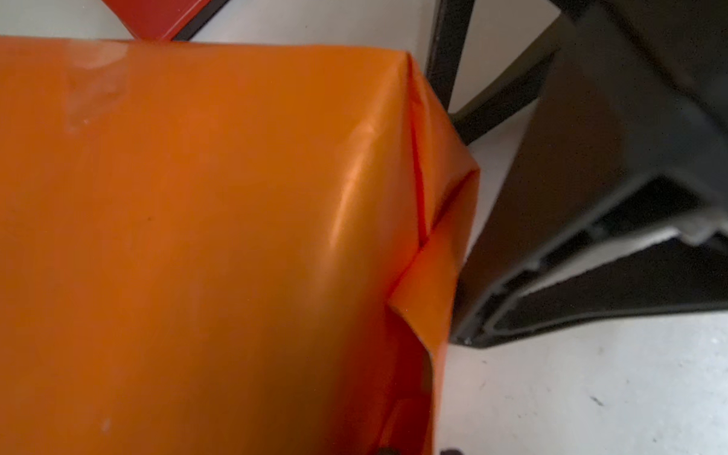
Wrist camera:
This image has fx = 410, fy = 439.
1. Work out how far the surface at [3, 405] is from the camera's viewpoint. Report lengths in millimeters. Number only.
91
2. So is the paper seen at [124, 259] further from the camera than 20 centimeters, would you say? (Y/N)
N.
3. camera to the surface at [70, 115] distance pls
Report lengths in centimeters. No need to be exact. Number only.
11
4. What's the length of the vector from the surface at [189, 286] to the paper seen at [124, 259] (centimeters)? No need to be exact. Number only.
2
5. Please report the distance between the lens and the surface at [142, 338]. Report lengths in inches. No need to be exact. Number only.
3
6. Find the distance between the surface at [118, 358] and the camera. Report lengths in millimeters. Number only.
86
